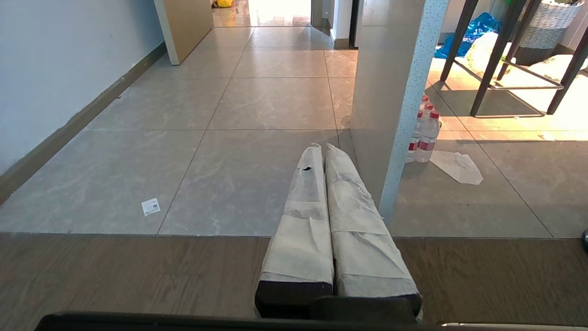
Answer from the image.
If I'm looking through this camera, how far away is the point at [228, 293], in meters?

0.787 m from the camera.

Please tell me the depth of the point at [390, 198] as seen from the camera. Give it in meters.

0.829 m or so.

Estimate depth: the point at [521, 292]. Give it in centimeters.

The point at [521, 292] sits about 78.3 cm away.

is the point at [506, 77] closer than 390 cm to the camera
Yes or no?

yes

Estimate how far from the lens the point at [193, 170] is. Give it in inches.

It's roughly 46.5 in from the lens.

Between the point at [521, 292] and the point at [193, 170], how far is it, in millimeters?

Roughly 1125 mm in a straight line.

